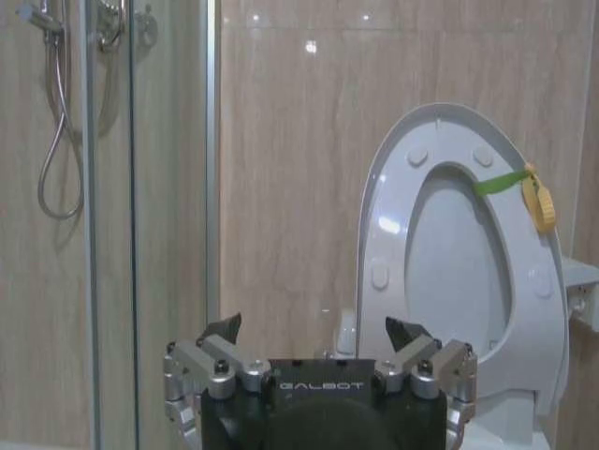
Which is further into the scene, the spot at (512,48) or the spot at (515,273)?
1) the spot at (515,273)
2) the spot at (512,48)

2)

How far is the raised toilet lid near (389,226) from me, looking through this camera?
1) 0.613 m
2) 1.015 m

1)

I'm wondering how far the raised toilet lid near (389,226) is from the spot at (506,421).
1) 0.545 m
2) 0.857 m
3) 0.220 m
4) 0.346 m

4)

